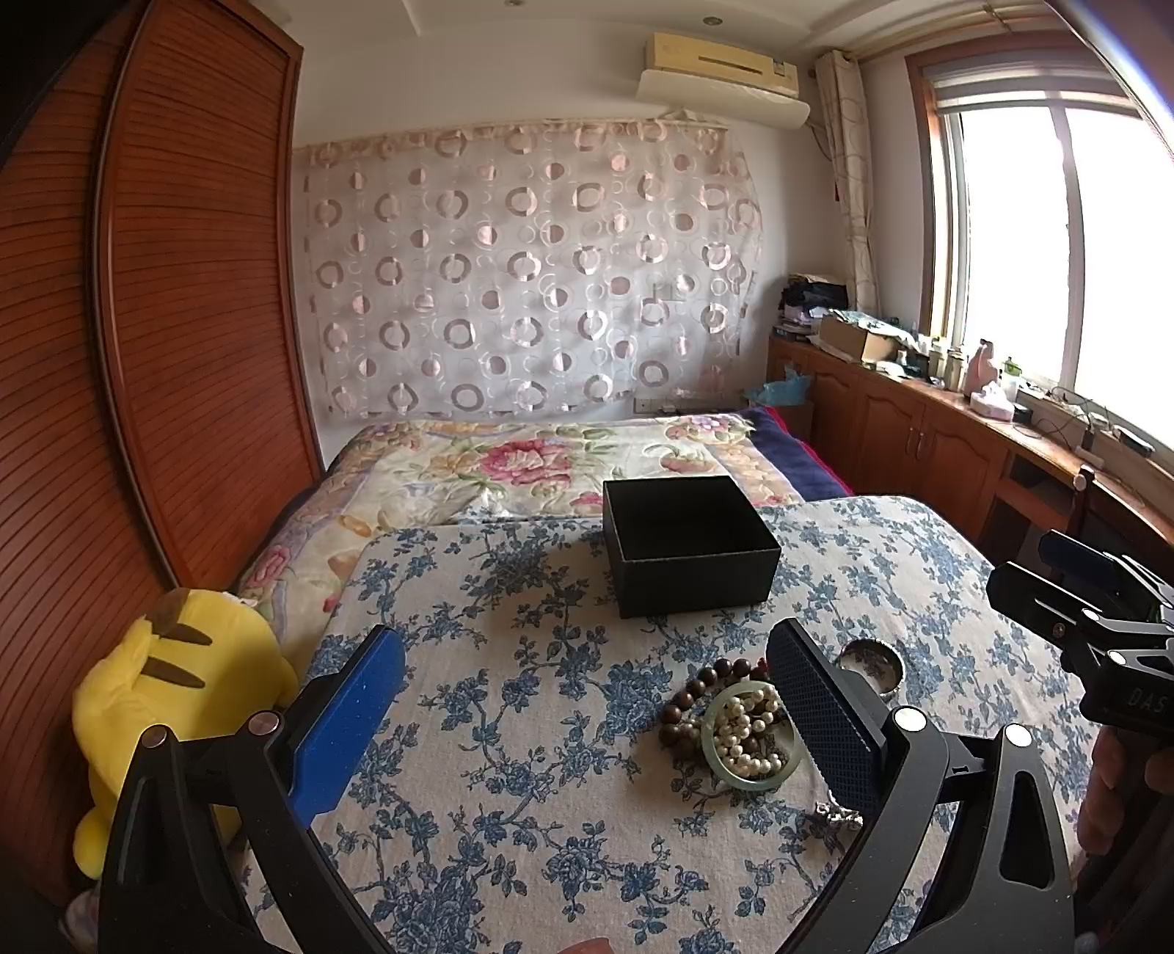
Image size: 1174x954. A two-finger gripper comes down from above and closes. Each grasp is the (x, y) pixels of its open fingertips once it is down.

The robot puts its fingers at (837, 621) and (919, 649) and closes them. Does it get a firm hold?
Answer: No

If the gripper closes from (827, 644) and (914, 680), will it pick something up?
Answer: Yes

